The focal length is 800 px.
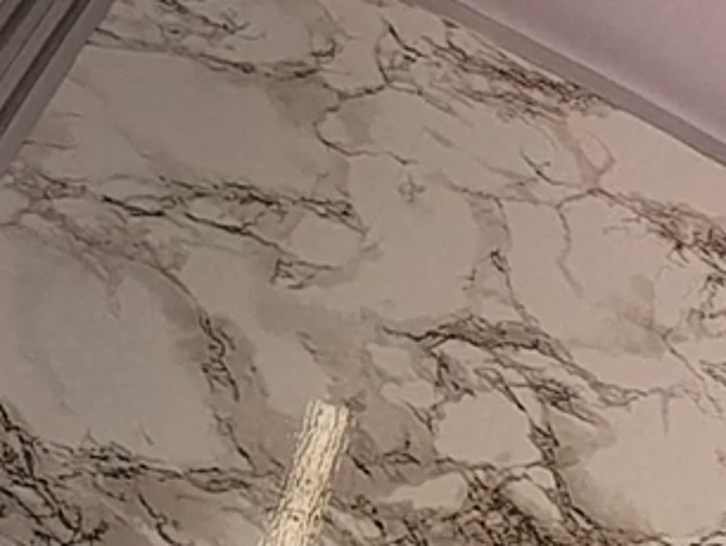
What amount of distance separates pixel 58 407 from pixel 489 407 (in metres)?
0.21

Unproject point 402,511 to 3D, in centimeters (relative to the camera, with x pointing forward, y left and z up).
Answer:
(36.4, -1.9, -11.2)

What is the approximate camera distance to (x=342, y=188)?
417 mm

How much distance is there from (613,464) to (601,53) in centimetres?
27.7

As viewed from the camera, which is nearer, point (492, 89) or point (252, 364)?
point (252, 364)

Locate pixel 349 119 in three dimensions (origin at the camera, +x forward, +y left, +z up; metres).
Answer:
(0.435, 0.007, 0.084)

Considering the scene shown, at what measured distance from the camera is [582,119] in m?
0.49

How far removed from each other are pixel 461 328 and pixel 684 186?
8.23 inches

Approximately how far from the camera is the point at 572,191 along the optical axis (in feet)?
1.54

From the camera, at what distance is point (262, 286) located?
382mm

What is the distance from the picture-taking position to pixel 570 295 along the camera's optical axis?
0.44m

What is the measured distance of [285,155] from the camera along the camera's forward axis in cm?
41.3

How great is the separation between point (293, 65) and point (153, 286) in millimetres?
154

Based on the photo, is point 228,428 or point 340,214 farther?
point 340,214

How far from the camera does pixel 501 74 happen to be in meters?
0.49

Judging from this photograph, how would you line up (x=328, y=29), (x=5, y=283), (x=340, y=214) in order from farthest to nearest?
(x=328, y=29)
(x=340, y=214)
(x=5, y=283)

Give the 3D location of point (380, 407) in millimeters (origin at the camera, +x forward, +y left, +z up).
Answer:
(380, -9, -64)

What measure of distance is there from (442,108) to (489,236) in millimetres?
83

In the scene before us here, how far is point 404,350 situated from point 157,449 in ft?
0.43

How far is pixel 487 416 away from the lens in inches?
15.61

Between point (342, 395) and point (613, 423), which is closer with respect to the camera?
point (342, 395)

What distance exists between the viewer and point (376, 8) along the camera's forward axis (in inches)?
18.59

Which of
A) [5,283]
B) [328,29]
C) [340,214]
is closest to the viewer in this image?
[5,283]
